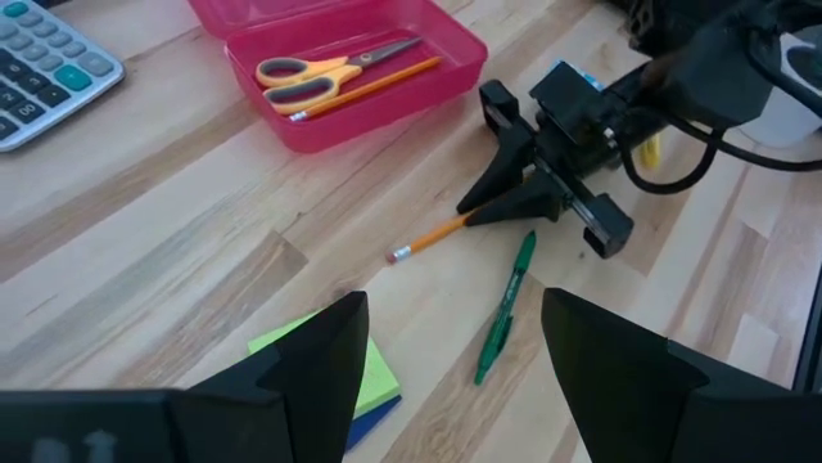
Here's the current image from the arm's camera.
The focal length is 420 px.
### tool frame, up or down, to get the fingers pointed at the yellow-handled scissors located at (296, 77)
up

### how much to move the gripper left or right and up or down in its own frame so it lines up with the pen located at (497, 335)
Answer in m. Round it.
right by 0.05 m and down by 0.12 m

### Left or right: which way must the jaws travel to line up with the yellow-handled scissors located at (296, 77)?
left

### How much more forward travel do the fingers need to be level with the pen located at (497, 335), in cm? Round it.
roughly 18 cm

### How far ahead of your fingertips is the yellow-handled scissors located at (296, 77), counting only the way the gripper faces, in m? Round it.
roughly 0.32 m

